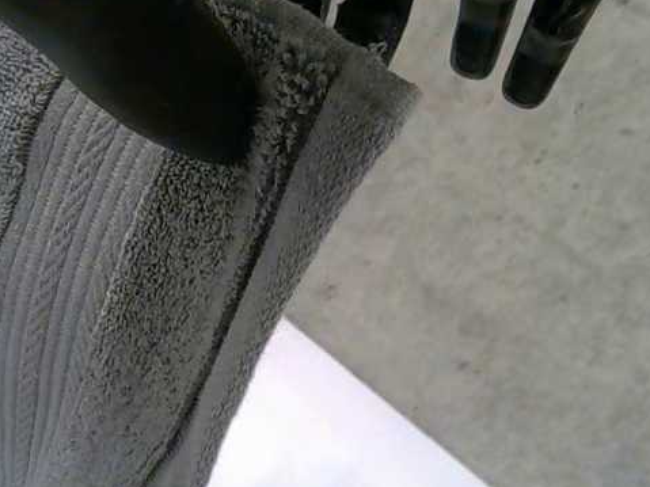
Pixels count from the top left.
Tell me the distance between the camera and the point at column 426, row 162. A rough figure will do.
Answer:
0.69 metres
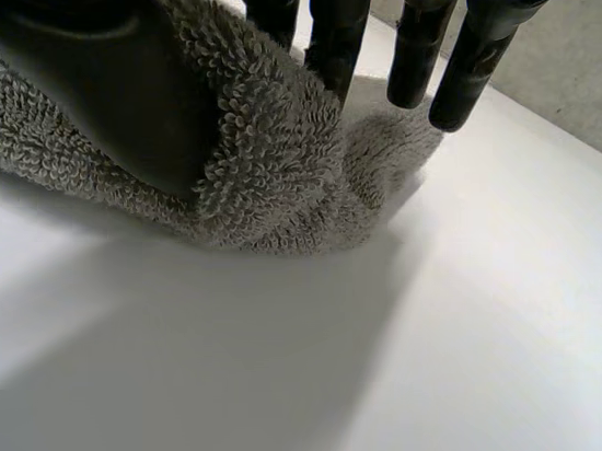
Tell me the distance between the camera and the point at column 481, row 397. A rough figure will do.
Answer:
0.27 metres
